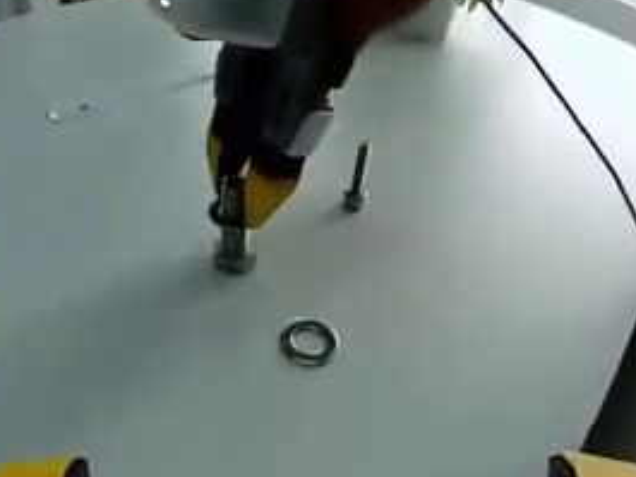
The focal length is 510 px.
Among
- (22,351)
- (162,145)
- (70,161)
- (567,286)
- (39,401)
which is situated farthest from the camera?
(162,145)

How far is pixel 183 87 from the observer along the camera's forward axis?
602 millimetres

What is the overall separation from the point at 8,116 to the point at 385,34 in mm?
697

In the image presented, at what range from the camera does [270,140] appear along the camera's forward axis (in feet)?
0.918

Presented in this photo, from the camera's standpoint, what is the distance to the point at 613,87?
0.952 m

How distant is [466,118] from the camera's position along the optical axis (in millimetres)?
634

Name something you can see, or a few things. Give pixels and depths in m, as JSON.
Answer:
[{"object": "large upright bolt", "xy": [231, 238], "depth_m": 0.339}, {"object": "loose washer", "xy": [308, 343], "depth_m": 0.306}]

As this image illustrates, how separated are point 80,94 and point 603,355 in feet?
2.014

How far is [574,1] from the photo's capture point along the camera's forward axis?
2.048 m

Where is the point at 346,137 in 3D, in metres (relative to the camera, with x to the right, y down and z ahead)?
(0.031, -0.108, 0.538)

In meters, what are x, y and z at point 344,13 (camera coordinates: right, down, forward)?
(0.014, -0.117, 0.246)

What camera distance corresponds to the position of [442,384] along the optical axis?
0.958 ft

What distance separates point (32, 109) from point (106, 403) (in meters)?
0.428

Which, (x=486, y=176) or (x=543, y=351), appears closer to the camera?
(x=543, y=351)

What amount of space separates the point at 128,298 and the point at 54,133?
10.77 inches

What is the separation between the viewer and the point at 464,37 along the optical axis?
3.397 ft

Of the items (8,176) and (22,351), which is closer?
(22,351)

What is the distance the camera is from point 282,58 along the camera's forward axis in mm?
250
